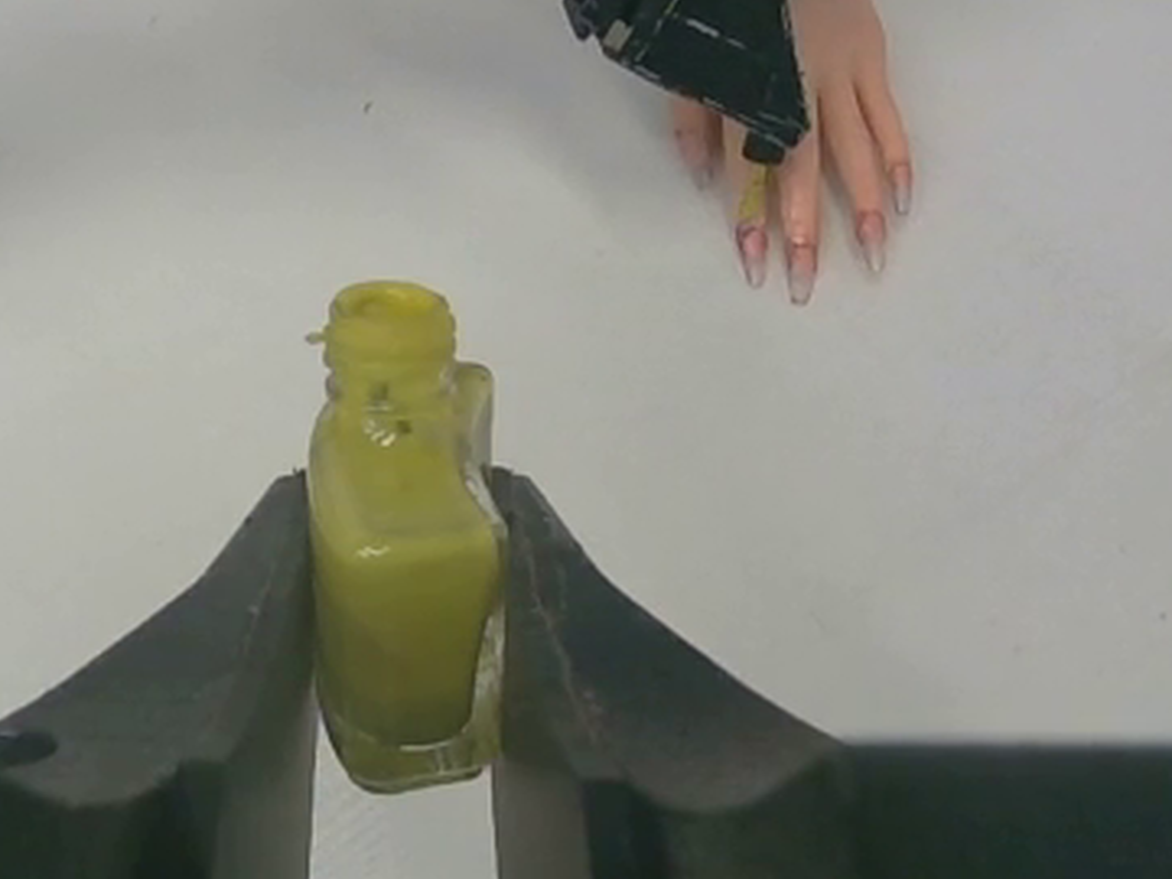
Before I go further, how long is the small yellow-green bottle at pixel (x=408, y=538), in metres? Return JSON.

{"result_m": 0.048}

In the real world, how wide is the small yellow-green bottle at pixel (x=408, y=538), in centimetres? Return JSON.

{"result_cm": 1.7}

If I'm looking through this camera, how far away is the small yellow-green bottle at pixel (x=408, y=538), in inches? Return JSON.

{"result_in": 4.4}

